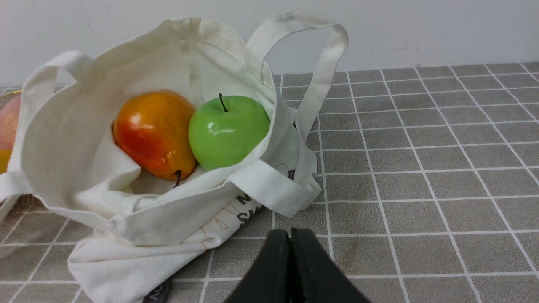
Prompt: Give me the range from the camera to the apple.
A) 325 millimetres
B) 613 millimetres
Response: A) 325 millimetres

Prompt: How much jaw opening does the blushed fruit require?
A) 159 millimetres
B) 87 millimetres
C) 293 millimetres
D) 47 millimetres
Response: B) 87 millimetres

Prompt: Which is nearer to the camera, would you say: the blushed fruit or the bag?
A) the blushed fruit
B) the bag
Response: B) the bag

